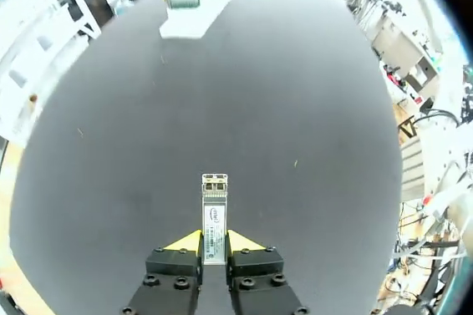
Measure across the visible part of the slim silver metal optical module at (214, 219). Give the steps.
Physical span ≈ 1.4 cm
Opposite edges: (202, 219), (226, 219)
Apparent span = 226 - 202 = 24 px
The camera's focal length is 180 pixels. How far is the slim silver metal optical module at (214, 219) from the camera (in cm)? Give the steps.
Distance from the camera = focal length · physical span / apparent span = 180 · 1.4 / 24 = 10.5 cm
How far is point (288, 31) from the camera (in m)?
0.232
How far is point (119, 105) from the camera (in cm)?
20.3
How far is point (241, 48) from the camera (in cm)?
21.8
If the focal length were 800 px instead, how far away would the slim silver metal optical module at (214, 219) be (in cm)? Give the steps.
Distance from the camera = focal length · physical span / apparent span = 800 · 1.4 / 24 = 46.7 cm
